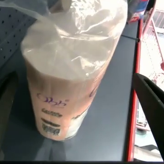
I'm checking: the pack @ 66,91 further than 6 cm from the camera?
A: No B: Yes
B
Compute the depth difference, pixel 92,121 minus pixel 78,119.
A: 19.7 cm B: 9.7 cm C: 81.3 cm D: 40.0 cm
B
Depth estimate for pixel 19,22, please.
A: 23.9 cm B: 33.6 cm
B
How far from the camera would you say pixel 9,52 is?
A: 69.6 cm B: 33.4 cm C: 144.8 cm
B
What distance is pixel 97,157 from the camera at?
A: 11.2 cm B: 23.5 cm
B
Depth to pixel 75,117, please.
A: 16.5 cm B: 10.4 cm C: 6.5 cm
A
